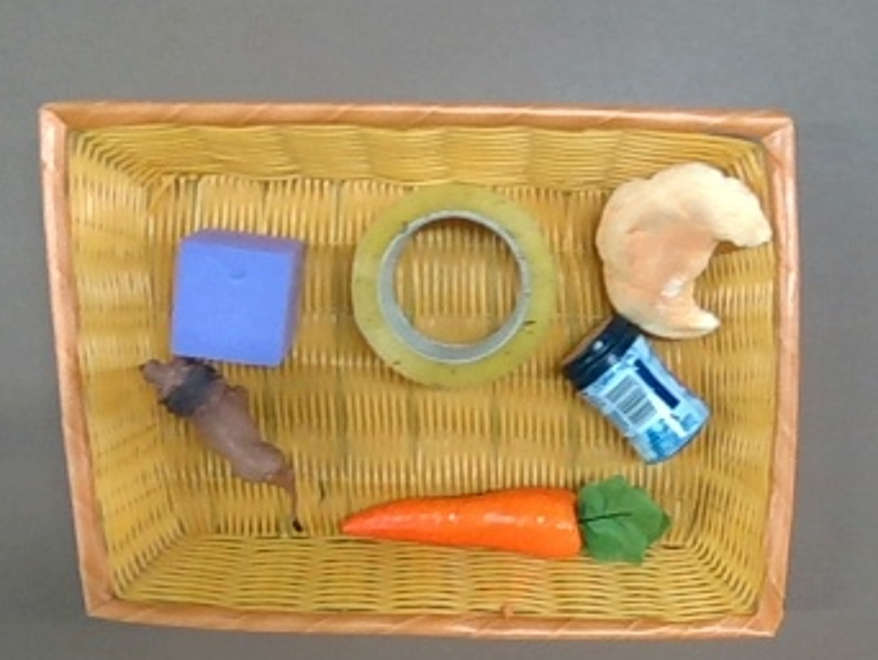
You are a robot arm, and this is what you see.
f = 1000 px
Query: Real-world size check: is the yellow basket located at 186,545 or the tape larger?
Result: yellow basket
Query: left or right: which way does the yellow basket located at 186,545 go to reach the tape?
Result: right
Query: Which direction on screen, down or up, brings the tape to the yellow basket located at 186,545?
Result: down
